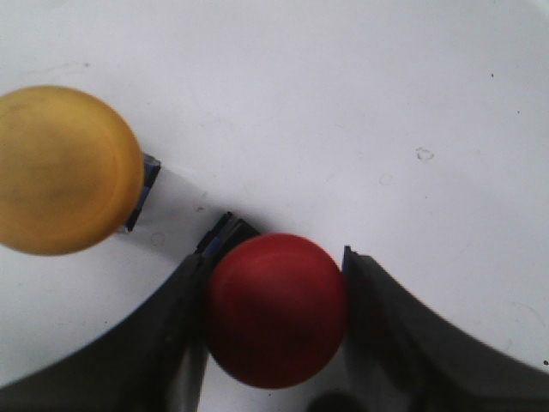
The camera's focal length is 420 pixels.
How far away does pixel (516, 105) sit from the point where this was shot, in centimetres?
21.9 cm
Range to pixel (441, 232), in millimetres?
205 mm
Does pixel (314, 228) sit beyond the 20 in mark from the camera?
no
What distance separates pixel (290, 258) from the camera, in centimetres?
10.8 cm
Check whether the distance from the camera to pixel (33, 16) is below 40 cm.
yes
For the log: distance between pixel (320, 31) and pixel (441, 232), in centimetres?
11.1 cm
